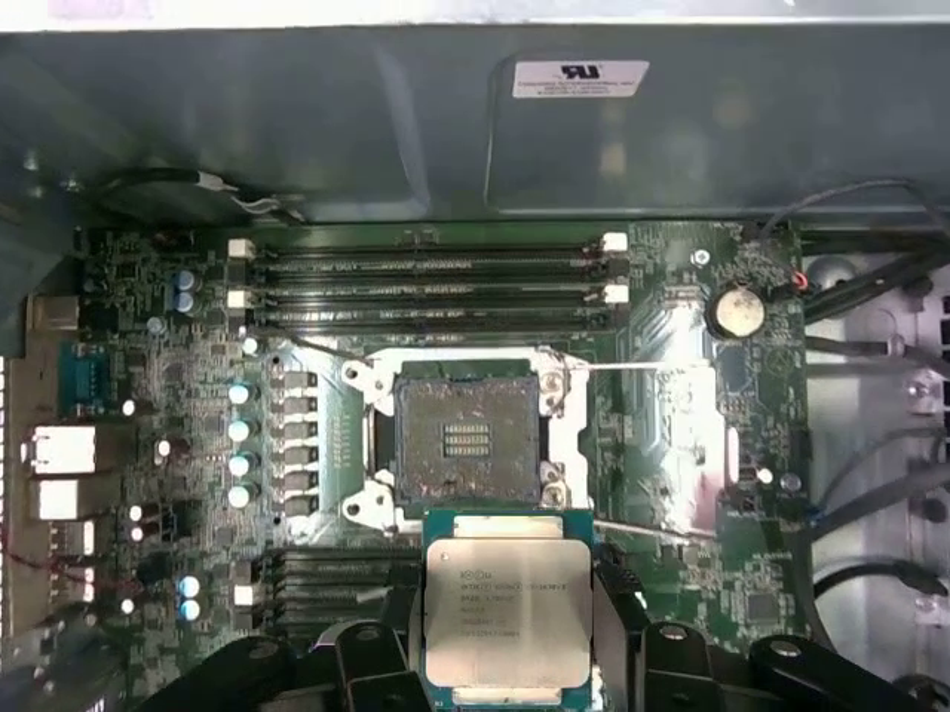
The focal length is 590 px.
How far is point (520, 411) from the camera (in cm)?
24.0
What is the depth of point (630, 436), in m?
0.25
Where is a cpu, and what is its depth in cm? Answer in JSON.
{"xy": [506, 608], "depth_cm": 15.2}
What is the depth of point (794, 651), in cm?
10.4
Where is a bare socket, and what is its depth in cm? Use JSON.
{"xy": [465, 436], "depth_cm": 24.1}
